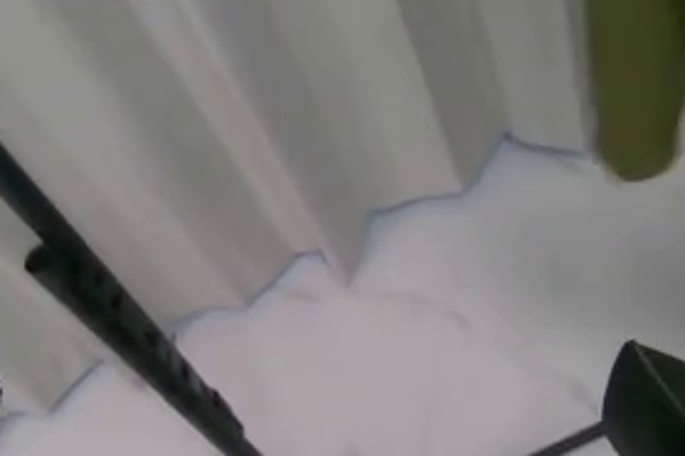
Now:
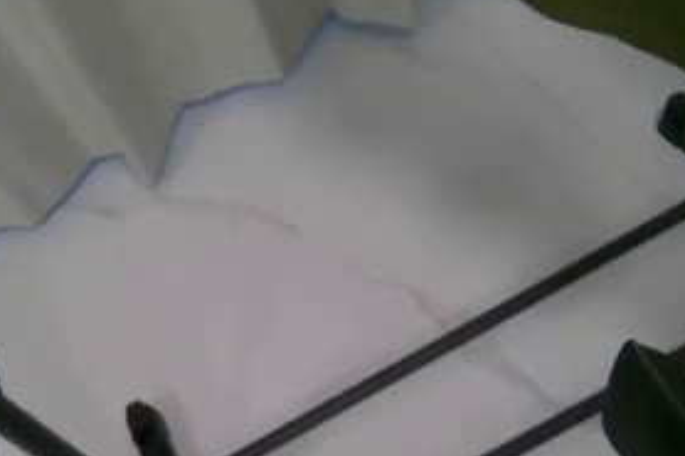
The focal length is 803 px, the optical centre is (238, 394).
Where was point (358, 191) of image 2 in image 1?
[526, 291]
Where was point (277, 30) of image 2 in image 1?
[459, 153]
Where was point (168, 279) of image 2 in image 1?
[358, 358]
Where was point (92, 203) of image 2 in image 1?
[293, 289]
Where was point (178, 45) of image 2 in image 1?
[375, 164]
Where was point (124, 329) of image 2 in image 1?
[320, 398]
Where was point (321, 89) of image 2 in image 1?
[494, 200]
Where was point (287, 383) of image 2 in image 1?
[460, 453]
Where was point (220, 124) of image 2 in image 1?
[404, 226]
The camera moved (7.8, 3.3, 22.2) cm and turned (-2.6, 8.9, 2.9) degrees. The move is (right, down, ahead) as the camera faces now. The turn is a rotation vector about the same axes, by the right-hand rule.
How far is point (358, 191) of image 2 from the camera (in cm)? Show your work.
Same point in image 1: (526, 291)
Lens distortion: small
Without the rotation = (526, 291) rotated by (2.6, -8.9, -2.9) degrees = (387, 248)
Parallax in y = 248 - 191 = 57 px
Pixels from centre = 248 - 394 = -146 px
Depth = (focal length * move down - pixels from centre * move ahead) / parallax = (803 * 3.3 - (-146) * 22.2) / 57 = (2649.9 - (-3241.2)) / 57 = 5891.1 / 57 = 103.4 cm
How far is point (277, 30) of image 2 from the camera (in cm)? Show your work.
Same point in image 1: (459, 153)
Lens distortion: small
Without the rotation = (459, 153) rotated by (2.6, -8.9, -2.9) degrees = (319, 113)
Parallax in y = 113 - 30 = 83 px
Pixels from centre = 113 - 394 = -281 px
Depth = (focal length * move down - pixels from centre * move ahead) / parallax = (803 * 3.3 - (-281) * 22.2) / 83 = (2649.9 - (-6238.2)) / 83 = 8888.1 / 83 = 107.1 cm
